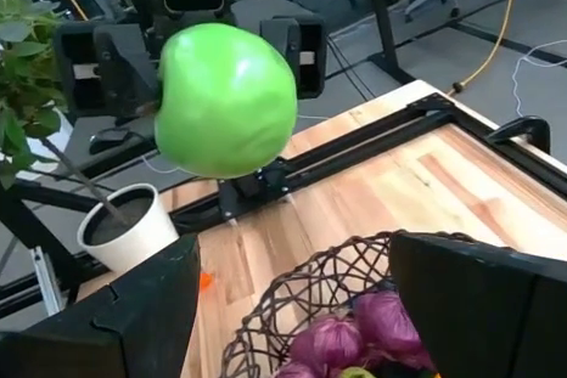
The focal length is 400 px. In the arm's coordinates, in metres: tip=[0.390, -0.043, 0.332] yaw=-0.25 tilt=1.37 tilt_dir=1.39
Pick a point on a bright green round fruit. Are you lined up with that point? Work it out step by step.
Bright green round fruit: pixel (226, 100)
Spot straight below the gripper: below the image
Gap right in the image ≈ -0.020 m
Gap up in the image ≈ 0.085 m
Image right, in the arm's axes = (cos(yaw), sin(yaw)) = (cos(-0.25), sin(-0.25)) = (0.969, -0.247)
Image up, in the arm's axes = (-sin(yaw), cos(yaw)) = (0.247, 0.969)
Move = gap right × image right + gap up × image up = -0.020 × (0.969, -0.247) + 0.085 × (0.247, 0.969) = (0.002, 0.087) m
New position = tip + move = (0.390, -0.043) + (0.002, 0.087) = (0.392, 0.044) m
Distance to move = √(0.002² + 0.087²) = 0.087 m
Lined up (within 0.02 m)? 0.087 ≥ 0.02, so no
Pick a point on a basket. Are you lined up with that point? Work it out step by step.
Basket: pixel (316, 281)
Spot straight below the gripper: below the image
Gap right in the image ≈ -0.037 m
Gap up in the image ≈ 0.211 m
Image right, in the arm's axes = (cos(yaw), sin(yaw)) = (cos(-0.25), sin(-0.25)) = (0.969, -0.247)
Image up, in the arm's axes = (-sin(yaw), cos(yaw)) = (0.247, 0.969)
Move = gap right × image right + gap up × image up = -0.037 × (0.969, -0.247) + 0.211 × (0.247, 0.969) = (0.016, 0.214) m
New position = tip + move = (0.390, -0.043) + (0.016, 0.214) = (0.406, 0.171) m
Distance to move = √(0.016² + 0.214²) = 0.215 m
Lined up (within 0.02 m)? 0.215 ≥ 0.02, so no
